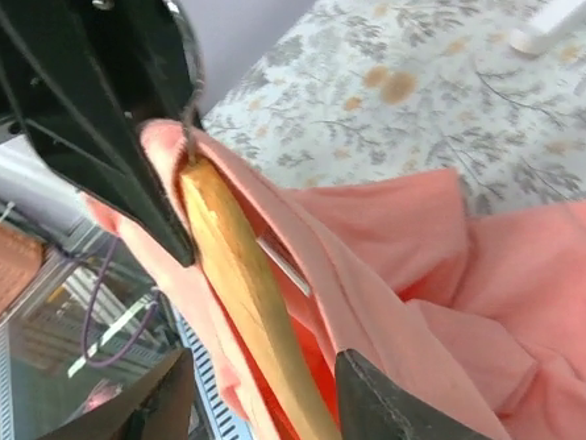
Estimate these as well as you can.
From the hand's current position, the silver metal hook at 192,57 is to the left.
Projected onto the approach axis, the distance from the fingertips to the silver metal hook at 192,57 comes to 93mm.
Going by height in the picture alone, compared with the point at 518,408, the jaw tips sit higher.
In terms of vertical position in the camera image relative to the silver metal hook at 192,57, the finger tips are further down.
